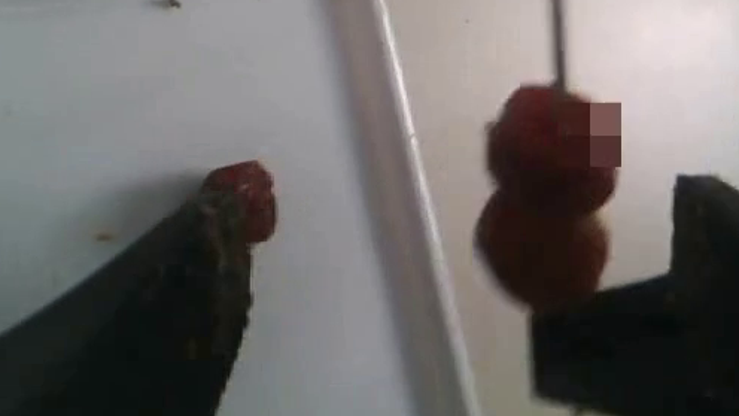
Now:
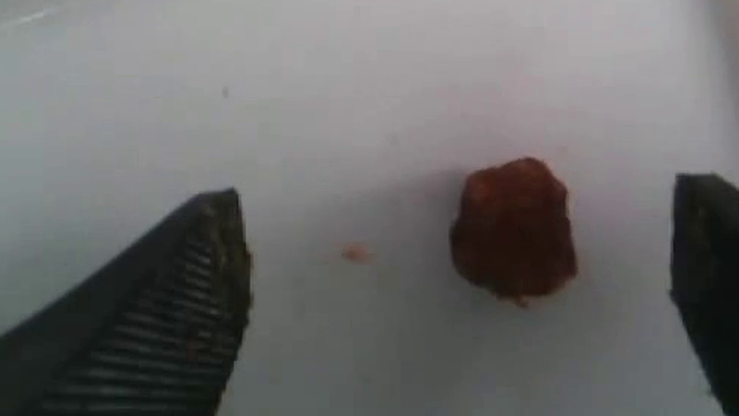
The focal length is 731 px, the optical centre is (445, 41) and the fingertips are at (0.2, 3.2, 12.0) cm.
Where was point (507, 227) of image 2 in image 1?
[244, 198]
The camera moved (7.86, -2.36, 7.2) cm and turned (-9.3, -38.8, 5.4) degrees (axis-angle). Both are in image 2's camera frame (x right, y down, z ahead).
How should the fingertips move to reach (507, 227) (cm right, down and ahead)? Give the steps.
Match in image 1: (244, 198)
Lens distortion: small
With the camera's turn undone = (244, 198) rotated by (9.3, 38.8, -5.4) degrees = (772, 72)
Parallax in x = 772 - 507 = 265 px
Pixels from centre = 772 - 445 = 327 px
Depth = (focal length * move right - pixels from centre * move ahead) / parallax = (731 * 7.86 - 327 * 7.2) / 265 = (5745.66 - 2354.4) / 265 = 3391.26 / 265 = 12.8 cm
Right of the camera = (x - centre x) * depth / focal length = (507 - 445) * 12.8 / 731 = 1.1 cm
Down from the camera = (y - centre y) * depth / focal length = (227 - 41) * 12.8 / 731 = 3.3 cm
From the fingertips = (right, down, depth) - fingertips = (1.1, 3.3, 12.8) - (0.2, 3.2, 12.0) = (0.9, 0.1, 0.8) cm
If I closed now, would that point be between the fingertips? maybe
